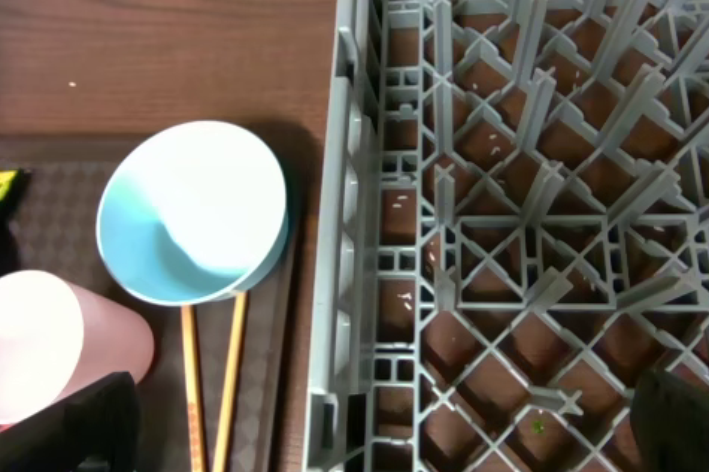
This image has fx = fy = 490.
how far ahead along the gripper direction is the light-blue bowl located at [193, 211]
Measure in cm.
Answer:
24.1 cm
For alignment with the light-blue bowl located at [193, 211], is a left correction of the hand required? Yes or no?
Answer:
Yes
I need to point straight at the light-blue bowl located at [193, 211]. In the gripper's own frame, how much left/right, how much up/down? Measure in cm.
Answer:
13.7 cm left, 5.5 cm down
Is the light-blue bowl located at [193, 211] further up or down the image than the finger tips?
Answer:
Up
